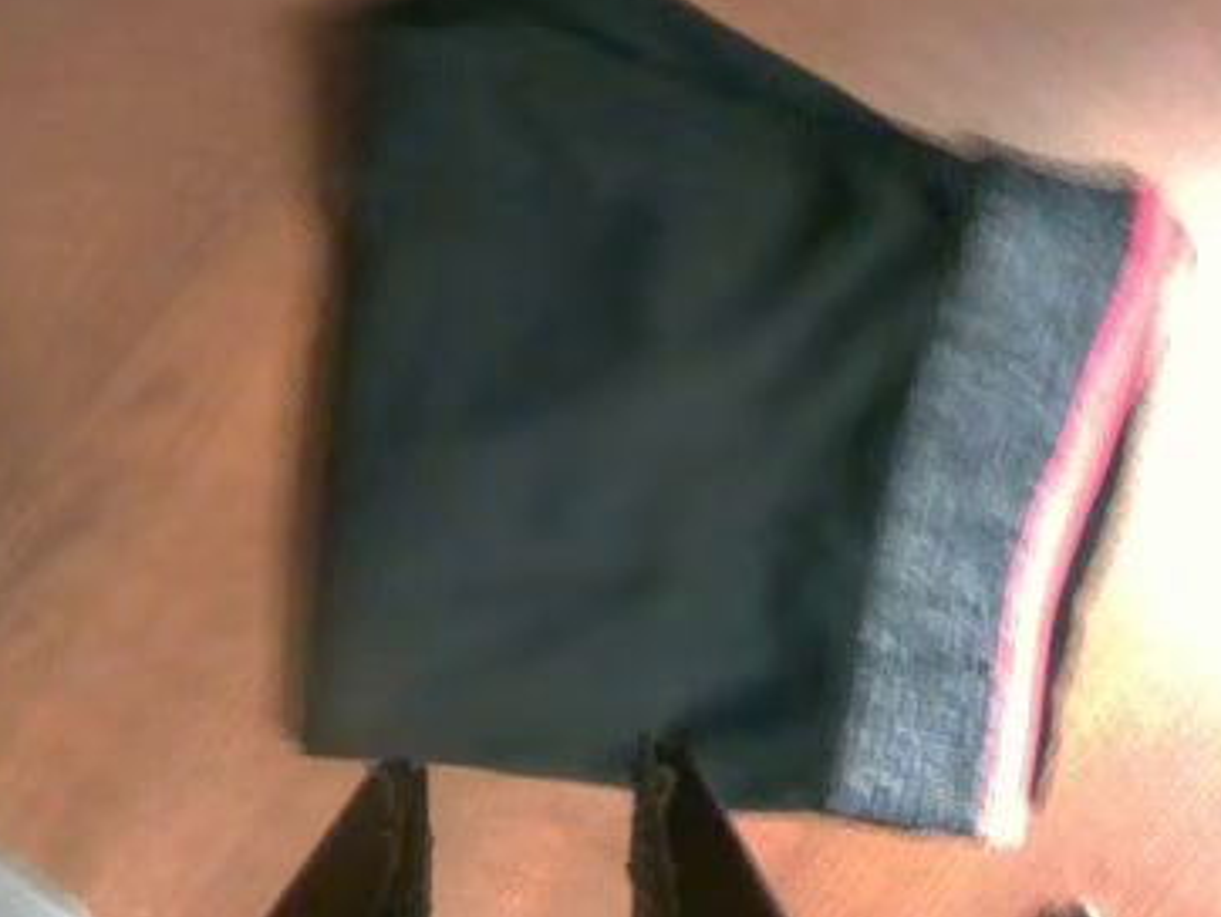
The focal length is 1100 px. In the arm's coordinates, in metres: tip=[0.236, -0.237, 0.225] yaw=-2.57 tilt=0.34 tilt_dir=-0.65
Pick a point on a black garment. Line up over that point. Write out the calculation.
Black garment: pixel (723, 318)
Where the gripper would land: (583, 445)
Error right in the image ≈ 0.039 m
Error up in the image ≈ 0.038 m
Image right, in the arm's axes = (cos(yaw), sin(yaw)) = (cos(-2.57), sin(-2.57)) = (-0.841, -0.541)
Image up, in the arm's axes = (-sin(yaw), cos(yaw)) = (0.541, -0.841)
Move = error right * image right + error up * image up = 0.039 * (-0.841, -0.541) + 0.038 * (0.541, -0.841) = (-0.012, -0.053) m
New position = tip + move = (0.236, -0.237) + (-0.012, -0.053) = (0.224, -0.290) m
Distance to move = sqrt((-0.012)^2 + (-0.053)^2) = 0.054 m
Lined up already (within 0.02 m)? 0.054 >= 0.02, so no
